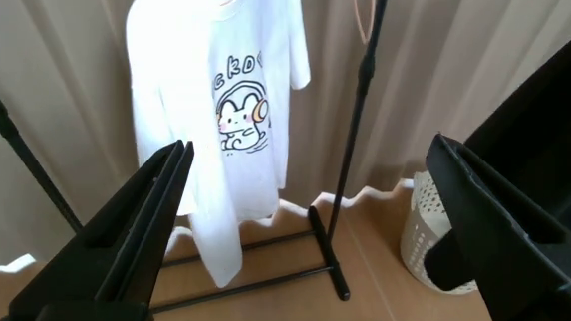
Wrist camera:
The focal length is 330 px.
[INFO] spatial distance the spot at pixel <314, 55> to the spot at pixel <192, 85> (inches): 18.2
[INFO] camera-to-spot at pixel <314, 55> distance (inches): 35.2
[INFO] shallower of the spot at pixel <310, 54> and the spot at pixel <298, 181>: spot at pixel <310, 54>
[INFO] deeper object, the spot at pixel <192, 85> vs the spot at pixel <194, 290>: spot at pixel <194, 290>
